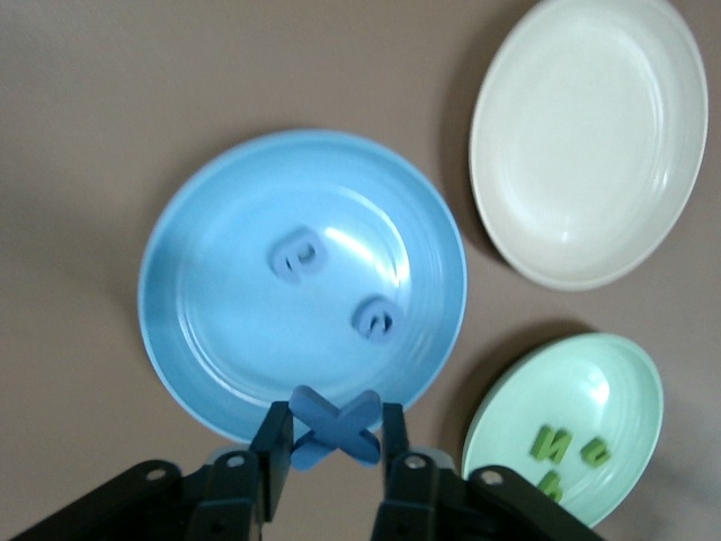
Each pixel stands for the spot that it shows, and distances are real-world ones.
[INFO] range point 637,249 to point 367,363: 9.0 inches
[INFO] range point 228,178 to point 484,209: 6.4 inches
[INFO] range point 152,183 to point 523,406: 12.4 inches
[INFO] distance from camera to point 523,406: 13.9 inches
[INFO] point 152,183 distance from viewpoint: 9.5 inches
